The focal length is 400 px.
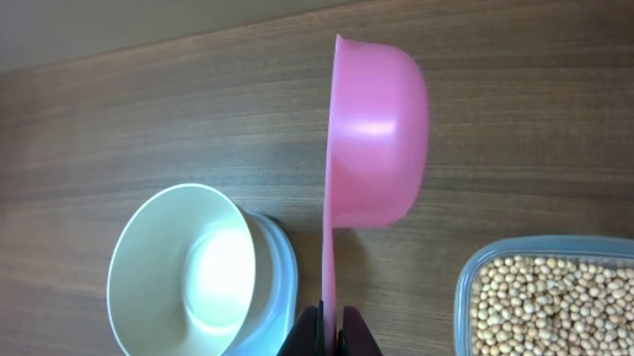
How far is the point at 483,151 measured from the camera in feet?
1.222

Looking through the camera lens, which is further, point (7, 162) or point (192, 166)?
point (7, 162)

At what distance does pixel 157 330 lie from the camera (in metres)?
0.393

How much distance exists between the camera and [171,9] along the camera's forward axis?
541 millimetres

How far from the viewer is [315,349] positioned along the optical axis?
0.071 m

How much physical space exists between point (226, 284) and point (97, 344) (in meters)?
0.238

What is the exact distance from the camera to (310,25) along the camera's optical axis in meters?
0.503

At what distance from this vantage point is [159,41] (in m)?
0.622

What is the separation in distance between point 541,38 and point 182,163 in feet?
1.443

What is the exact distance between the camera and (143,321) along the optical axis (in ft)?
1.288

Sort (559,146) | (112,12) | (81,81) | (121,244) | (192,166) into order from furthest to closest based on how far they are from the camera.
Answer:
(81,81), (112,12), (192,166), (121,244), (559,146)

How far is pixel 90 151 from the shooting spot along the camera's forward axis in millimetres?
620

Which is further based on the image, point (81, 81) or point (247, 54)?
point (81, 81)

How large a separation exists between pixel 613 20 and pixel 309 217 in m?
0.348

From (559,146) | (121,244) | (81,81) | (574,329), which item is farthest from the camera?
(81,81)

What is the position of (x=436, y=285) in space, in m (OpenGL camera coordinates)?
(0.109, -0.098, -0.358)

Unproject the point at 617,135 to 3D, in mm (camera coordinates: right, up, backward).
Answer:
(257, 36, -328)

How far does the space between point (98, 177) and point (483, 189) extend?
0.529 meters

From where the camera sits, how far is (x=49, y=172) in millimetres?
649

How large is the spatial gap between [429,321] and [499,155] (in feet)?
0.543

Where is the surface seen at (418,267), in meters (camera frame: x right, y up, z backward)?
(0.095, -0.083, -0.369)

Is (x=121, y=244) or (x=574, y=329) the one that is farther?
(x=121, y=244)

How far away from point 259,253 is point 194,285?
12.5 centimetres
